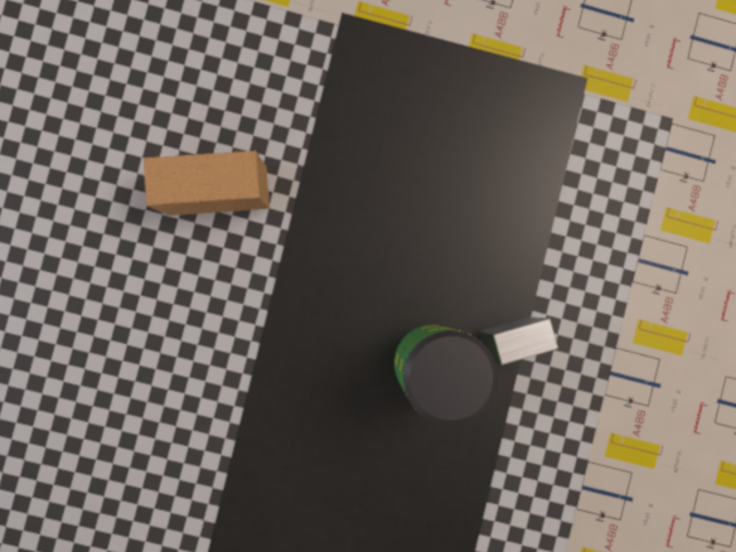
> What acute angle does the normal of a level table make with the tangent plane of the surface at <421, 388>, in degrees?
90°
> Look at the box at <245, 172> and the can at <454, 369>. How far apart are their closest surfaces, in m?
0.162 meters
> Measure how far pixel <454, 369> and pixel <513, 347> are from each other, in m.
0.082 meters
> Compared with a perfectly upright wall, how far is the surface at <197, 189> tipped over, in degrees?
90°
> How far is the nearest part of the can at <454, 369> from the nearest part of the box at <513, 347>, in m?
0.014 meters
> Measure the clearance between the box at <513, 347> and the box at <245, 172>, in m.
0.213 meters
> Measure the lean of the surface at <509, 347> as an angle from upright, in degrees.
90°
